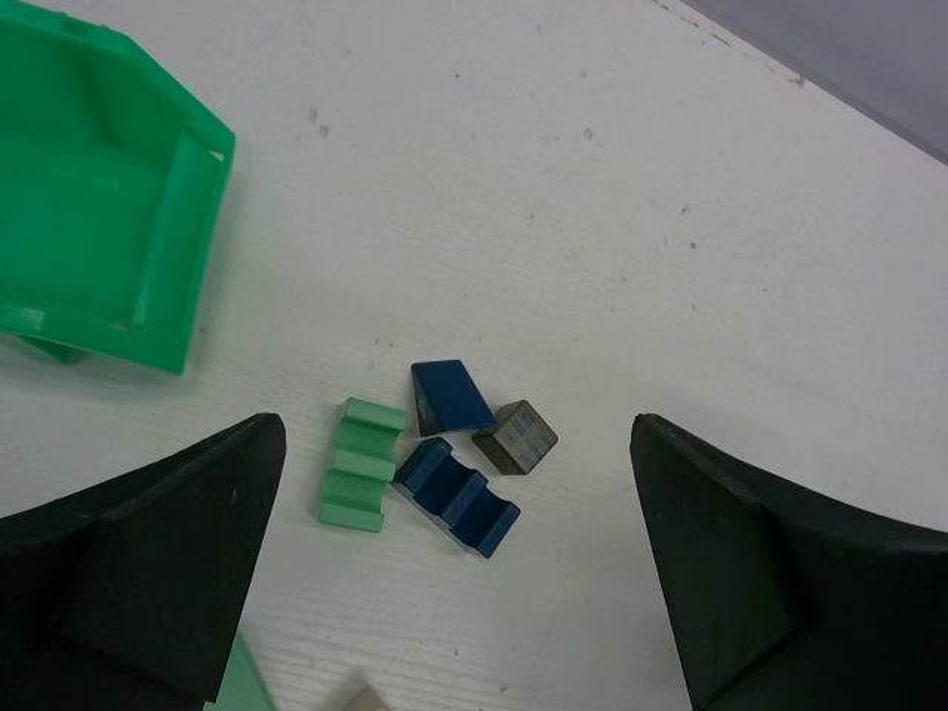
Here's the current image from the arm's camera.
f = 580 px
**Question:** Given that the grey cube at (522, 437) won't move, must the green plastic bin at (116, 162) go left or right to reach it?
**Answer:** right

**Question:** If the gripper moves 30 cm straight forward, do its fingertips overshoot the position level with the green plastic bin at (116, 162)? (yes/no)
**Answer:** Yes

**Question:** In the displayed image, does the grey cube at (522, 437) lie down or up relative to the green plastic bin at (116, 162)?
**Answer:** down

